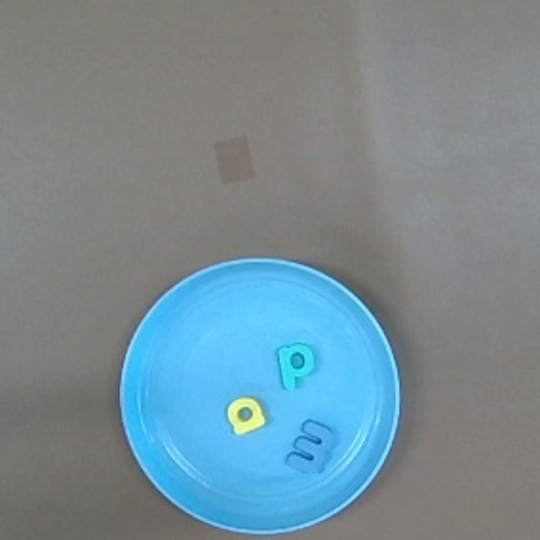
1. What's the actual width across the blue plate at pixel (259,369) (cm)? Leave out the unit.
19.7
2. What's the distance from my viewpoint to the blue plate at pixel (259,369) (cm)? Leave out the unit.
53.8
